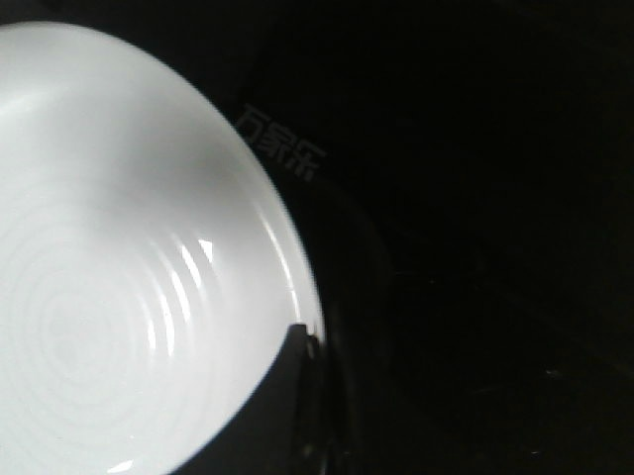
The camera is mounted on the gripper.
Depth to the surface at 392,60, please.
20.1 cm

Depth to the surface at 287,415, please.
7.5 cm

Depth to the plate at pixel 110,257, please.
13.7 cm

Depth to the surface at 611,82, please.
18.4 cm

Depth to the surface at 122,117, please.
12.9 cm

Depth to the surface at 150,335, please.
14.1 cm

